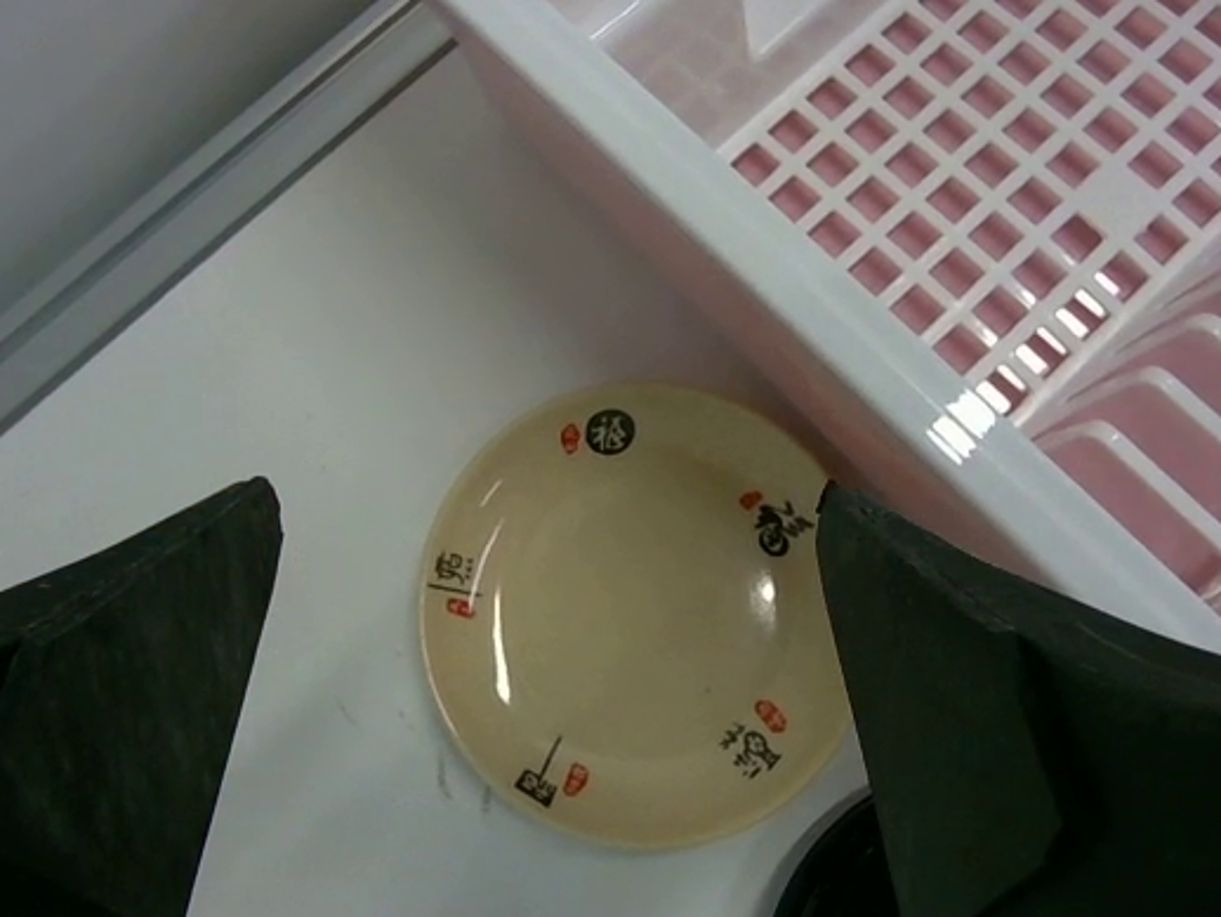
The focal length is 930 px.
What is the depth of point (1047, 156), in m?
0.33
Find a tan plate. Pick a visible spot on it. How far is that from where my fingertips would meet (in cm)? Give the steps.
Where the fingertips would meet: at (546, 510), depth ≈ 14.9 cm
Tan plate: at (630, 651), depth ≈ 31.2 cm
Ahead = object depth - fingertip depth = 31.2 - 14.9 = 16.3 cm
Right of the fingertips ≈ 2.1 cm
Down from the fingertips ≈ 6.8 cm
Total distance = sqrt(ahead^2 + right^2 + down^2) = sqrt(16.3^2 + 2.1^2 + 6.8^2) = 17.8 cm
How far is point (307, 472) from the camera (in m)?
0.34
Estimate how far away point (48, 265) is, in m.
0.39
